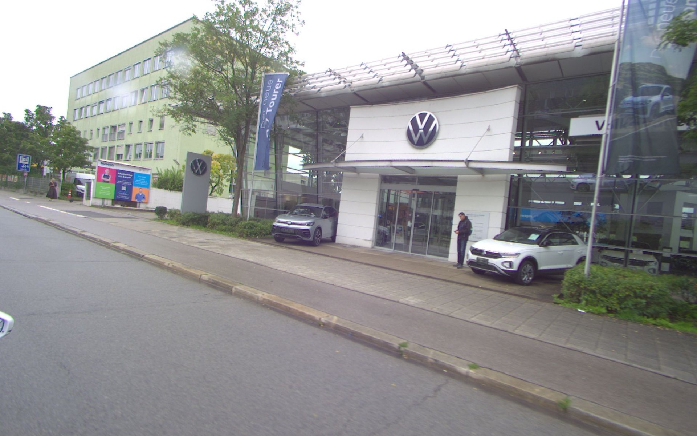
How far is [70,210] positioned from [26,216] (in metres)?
4.93

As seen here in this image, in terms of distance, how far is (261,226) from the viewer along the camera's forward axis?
15767mm

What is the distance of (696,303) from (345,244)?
11391 millimetres

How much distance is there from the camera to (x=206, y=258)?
9.59 metres

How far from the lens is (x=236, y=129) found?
17825mm

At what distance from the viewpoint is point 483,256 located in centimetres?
1017

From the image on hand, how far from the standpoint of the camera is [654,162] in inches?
299

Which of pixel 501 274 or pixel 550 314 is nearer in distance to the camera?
pixel 550 314

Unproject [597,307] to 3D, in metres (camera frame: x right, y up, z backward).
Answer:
(5.26, -1.63, -7.62)

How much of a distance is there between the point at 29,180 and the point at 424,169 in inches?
1638

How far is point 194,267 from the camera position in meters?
8.22

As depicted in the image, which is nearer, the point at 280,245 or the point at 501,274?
the point at 501,274

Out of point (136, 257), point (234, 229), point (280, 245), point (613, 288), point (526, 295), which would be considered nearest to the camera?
point (613, 288)

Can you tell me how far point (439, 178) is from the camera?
1594 cm

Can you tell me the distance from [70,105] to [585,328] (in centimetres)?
7781

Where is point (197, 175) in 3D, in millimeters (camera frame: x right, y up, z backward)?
(-8291, 2726, -19480)

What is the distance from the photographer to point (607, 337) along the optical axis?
5.85m

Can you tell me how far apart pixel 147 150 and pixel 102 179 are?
18.0 metres

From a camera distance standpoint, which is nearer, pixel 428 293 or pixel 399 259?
pixel 428 293

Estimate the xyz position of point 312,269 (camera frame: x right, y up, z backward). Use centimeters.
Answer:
(-100, -103, -938)

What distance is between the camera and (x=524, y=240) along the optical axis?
33.8 feet

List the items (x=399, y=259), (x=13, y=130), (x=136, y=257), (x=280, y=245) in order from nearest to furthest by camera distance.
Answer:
(x=136, y=257), (x=399, y=259), (x=280, y=245), (x=13, y=130)

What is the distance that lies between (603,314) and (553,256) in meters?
2.96
